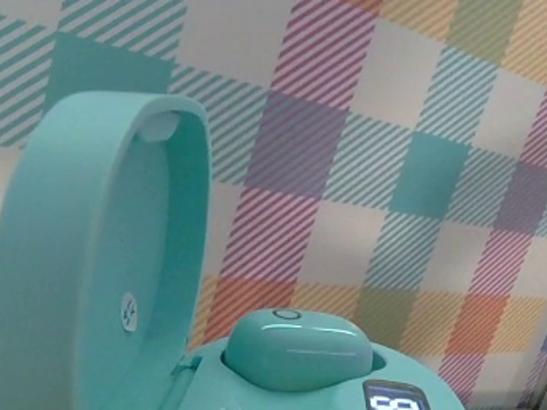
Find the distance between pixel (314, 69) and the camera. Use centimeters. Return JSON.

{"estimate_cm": 56.4}

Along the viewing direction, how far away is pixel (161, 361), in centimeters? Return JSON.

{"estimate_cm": 9.1}

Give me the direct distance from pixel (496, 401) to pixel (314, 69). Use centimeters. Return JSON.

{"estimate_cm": 60.4}

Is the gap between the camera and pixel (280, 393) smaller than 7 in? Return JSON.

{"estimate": true}

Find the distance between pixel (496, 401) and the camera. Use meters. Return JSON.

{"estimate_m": 0.891}

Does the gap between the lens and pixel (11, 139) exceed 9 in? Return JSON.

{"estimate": true}

